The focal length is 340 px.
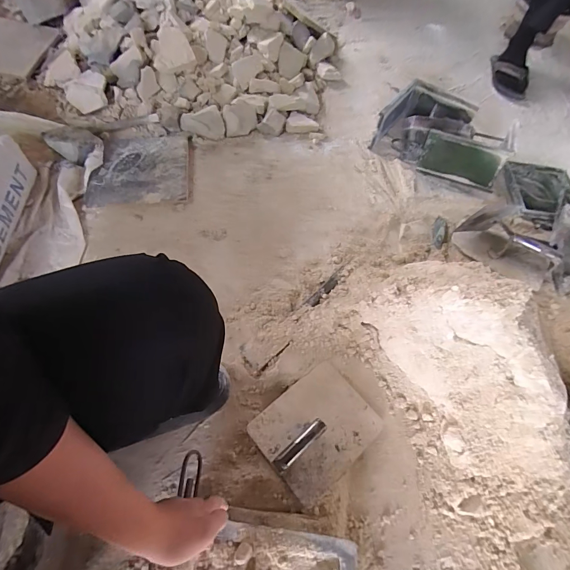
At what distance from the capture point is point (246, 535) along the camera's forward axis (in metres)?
0.442

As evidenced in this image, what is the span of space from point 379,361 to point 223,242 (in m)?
0.439

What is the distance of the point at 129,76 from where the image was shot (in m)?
0.948

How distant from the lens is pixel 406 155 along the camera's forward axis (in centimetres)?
94.2

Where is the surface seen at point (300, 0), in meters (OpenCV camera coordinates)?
(0.066, -1.183, 1.401)

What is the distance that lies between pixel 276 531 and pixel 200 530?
0.466 ft

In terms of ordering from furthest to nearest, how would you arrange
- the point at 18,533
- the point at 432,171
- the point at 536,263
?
1. the point at 432,171
2. the point at 536,263
3. the point at 18,533

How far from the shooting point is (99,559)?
51.8 centimetres

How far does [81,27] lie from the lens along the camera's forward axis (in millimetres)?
988

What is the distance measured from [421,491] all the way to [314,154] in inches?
33.52

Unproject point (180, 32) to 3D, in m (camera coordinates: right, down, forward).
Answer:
(-0.298, -0.722, 0.963)

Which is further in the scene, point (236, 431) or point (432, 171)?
point (432, 171)

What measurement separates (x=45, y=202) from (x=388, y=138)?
0.944m

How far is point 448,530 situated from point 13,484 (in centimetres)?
62.6

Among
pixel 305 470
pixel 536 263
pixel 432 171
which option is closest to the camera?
pixel 305 470

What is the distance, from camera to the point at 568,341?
0.737 meters

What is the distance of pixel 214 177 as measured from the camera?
883mm

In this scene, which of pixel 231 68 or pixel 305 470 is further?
pixel 231 68

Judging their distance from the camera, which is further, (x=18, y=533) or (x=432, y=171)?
(x=432, y=171)

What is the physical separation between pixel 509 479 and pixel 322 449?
318mm

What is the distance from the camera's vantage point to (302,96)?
1.033 metres

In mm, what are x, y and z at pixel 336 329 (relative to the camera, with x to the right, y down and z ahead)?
(105, 92, 690)

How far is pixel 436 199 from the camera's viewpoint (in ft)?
2.965
